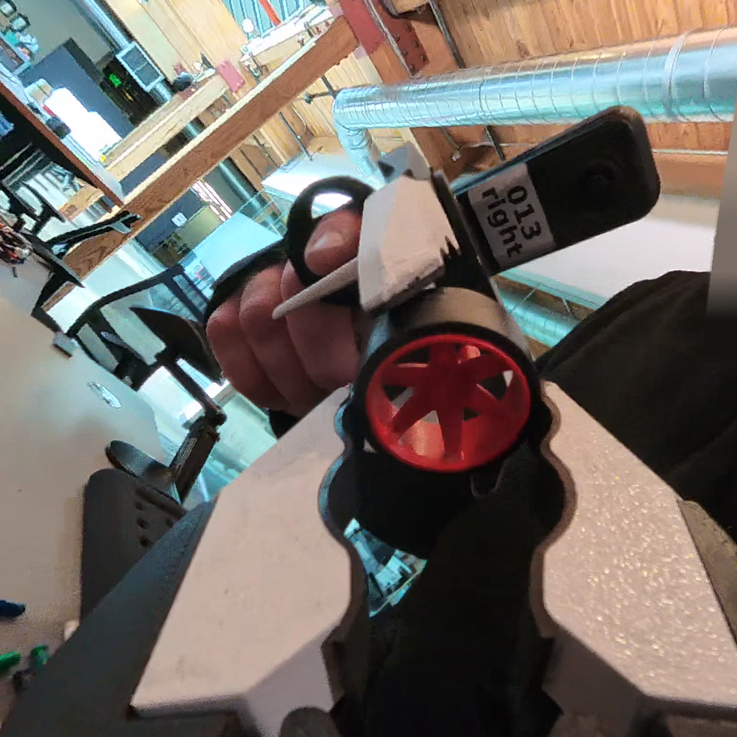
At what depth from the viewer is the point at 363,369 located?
11.5 cm

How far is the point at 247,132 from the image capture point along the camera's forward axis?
13.032ft

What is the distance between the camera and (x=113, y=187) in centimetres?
270.6

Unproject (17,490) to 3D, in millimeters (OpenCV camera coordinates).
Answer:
(-199, 75, 334)

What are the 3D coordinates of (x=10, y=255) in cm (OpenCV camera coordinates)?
(-112.6, -33.8, 198.1)

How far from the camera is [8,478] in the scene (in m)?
0.337

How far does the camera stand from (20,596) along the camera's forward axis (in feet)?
0.860

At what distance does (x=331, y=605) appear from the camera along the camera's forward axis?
0.071 metres

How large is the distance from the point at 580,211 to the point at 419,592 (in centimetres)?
23.3

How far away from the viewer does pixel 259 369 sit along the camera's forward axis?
233 mm

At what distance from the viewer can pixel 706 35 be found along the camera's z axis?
160.5 centimetres

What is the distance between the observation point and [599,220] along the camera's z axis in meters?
0.227

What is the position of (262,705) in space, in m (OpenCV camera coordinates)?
(-0.012, 0.041, 0.060)
